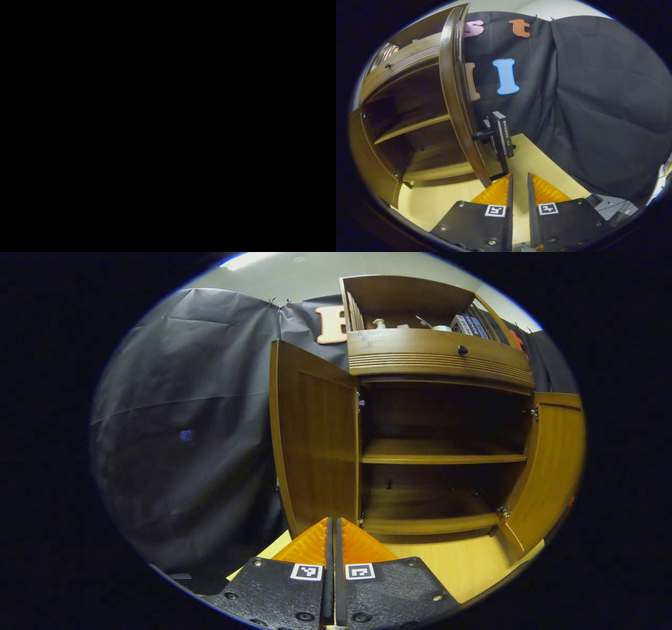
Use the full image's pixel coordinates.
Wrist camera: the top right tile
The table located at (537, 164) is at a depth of 47.2 cm.
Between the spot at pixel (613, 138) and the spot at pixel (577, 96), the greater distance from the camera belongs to the spot at pixel (577, 96).
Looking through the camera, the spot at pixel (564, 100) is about 75.9 cm away.
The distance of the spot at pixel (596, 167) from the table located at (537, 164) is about 54.7 cm.
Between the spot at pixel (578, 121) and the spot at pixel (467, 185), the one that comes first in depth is the spot at pixel (467, 185).
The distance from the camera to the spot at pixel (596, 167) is 56.2 cm.
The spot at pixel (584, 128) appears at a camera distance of 64.4 cm.
